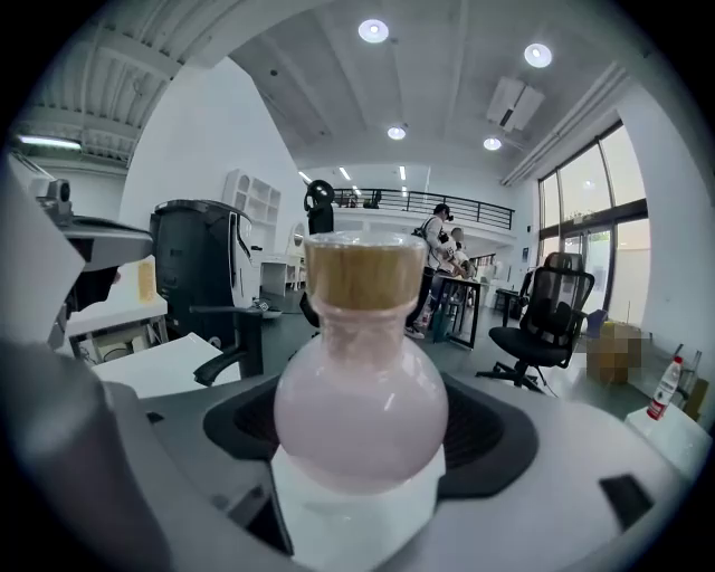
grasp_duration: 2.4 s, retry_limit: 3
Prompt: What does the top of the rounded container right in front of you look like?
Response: It has a wide, light brown top that looks like wood.

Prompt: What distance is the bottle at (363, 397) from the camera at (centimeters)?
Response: Around 5 centimetres.

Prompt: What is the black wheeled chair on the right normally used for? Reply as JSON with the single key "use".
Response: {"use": "sitting"}

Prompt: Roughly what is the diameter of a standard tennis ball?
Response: About 6.7 cm

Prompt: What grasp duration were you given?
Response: 2.4 s

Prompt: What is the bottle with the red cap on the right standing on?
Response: A white surface

